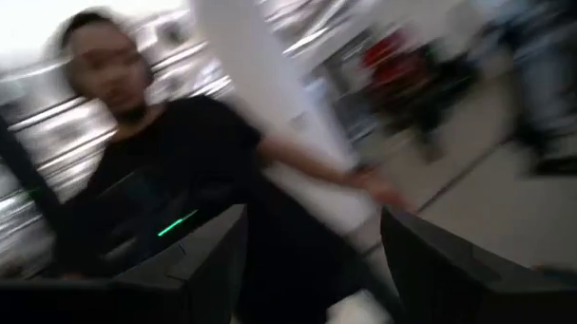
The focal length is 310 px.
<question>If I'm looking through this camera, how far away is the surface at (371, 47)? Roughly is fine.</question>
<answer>Approx. 3.78m.</answer>
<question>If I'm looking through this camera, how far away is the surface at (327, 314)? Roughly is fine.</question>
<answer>Approx. 0.63m.</answer>
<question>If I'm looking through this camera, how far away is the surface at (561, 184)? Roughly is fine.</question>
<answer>Approx. 1.96m.</answer>
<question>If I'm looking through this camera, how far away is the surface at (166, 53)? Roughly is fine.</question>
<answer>Approx. 2.60m.</answer>
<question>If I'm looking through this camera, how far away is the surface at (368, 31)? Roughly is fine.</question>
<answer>Approx. 3.77m.</answer>
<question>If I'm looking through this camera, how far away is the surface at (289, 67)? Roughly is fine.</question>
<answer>Approx. 2.68m.</answer>
